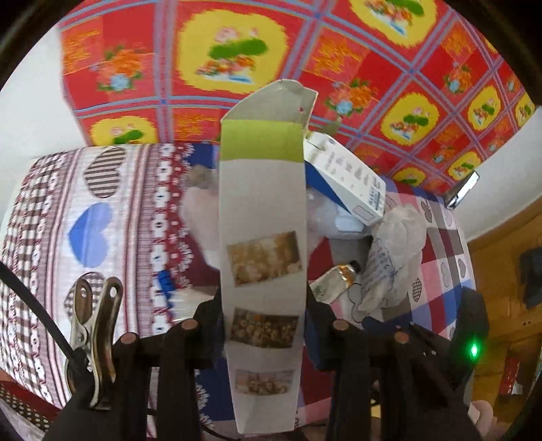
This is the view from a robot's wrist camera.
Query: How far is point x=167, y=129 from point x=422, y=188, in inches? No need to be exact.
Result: Roughly 24in.
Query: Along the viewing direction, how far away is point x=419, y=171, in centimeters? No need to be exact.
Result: Roughly 37cm.
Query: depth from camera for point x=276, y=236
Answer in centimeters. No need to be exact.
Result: Roughly 9cm.
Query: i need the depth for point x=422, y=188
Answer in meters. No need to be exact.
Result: Roughly 0.43m.
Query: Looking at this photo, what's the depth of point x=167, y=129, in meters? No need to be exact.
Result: Roughly 0.25m.
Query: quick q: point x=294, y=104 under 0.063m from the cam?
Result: No.
